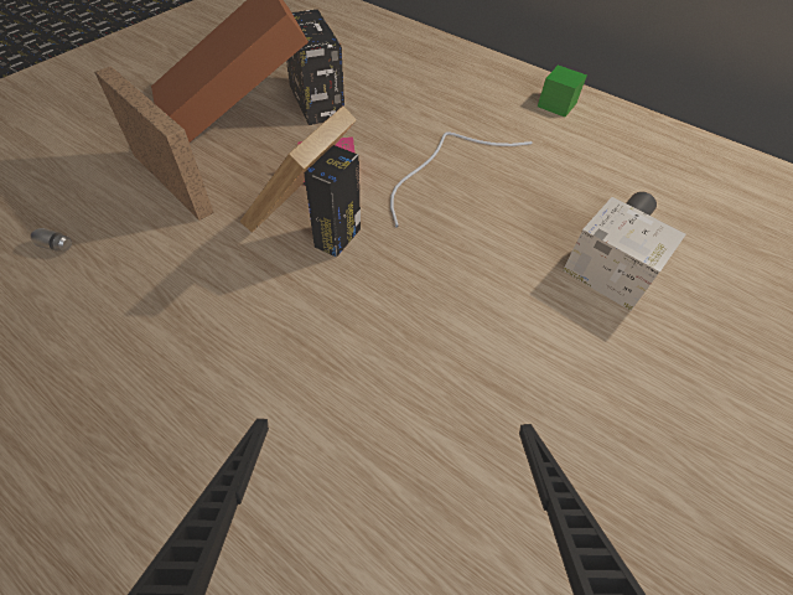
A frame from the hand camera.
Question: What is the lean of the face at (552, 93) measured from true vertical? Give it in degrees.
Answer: Approx. 0°.

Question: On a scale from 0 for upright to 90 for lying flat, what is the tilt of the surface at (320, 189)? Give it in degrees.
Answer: Approx. 0°.

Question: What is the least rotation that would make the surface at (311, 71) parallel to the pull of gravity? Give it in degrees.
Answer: Approx. 0°.

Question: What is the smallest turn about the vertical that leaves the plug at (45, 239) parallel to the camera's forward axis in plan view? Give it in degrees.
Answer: Approx. 77°.

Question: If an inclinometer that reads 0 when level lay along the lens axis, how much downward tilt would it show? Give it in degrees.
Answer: Approx. 53°.

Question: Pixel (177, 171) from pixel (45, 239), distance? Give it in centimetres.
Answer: Approx. 17.7 centimeters.

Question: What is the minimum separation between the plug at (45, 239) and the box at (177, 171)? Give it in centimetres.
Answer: Approx. 13.4 centimeters.

